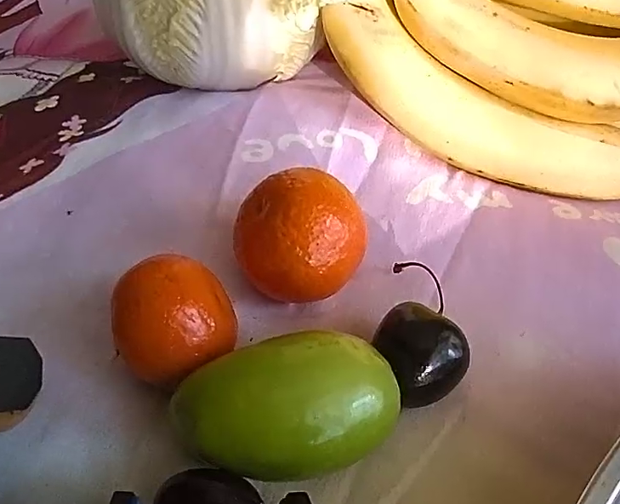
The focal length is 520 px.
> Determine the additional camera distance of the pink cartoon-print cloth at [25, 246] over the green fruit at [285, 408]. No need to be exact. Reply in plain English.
How much farther the pink cartoon-print cloth at [25, 246] is than the green fruit at [285, 408] from the camera: 6 cm.
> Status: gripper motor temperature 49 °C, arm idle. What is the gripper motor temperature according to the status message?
49 °C
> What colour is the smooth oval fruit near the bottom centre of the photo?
The oval fruit is green.
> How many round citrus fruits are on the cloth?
Two citrus fruits
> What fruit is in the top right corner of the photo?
Bananas
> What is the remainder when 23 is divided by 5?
The remainder is 3.
